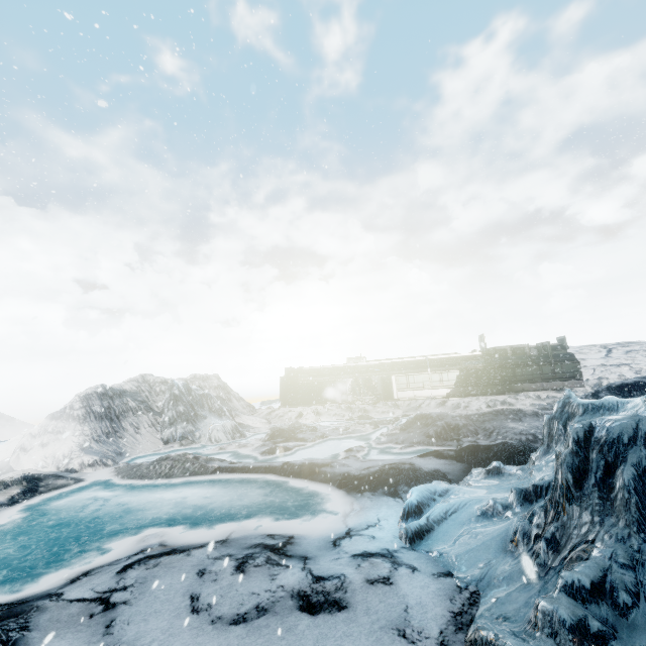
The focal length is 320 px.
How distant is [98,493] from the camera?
1565cm

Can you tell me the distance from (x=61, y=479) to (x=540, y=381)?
3922 centimetres

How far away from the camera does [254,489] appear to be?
47.2 feet

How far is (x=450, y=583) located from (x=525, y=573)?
1.37m

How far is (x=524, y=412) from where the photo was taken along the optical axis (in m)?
20.6

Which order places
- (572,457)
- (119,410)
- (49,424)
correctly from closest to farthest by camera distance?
1. (572,457)
2. (49,424)
3. (119,410)

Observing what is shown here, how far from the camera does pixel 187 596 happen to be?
6.68m

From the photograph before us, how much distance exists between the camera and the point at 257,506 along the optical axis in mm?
12430

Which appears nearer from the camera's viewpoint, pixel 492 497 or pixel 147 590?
pixel 147 590

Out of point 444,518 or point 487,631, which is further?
point 444,518

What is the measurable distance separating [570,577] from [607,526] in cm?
102

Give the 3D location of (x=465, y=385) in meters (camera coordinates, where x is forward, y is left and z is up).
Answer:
(34.72, -15.35, -6.67)

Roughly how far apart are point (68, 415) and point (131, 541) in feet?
56.4

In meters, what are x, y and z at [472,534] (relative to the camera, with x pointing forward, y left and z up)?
(7.37, -3.42, -4.83)

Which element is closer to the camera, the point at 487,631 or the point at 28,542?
the point at 487,631

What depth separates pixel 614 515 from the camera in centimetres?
467

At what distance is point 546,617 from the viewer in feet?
13.5

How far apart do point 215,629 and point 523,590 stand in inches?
210

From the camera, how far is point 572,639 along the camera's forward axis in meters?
3.82

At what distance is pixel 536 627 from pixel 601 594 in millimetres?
919

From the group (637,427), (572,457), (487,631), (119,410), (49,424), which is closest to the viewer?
(487,631)

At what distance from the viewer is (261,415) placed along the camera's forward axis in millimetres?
35656

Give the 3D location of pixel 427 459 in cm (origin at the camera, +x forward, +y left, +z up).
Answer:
(1420, -459, -601)
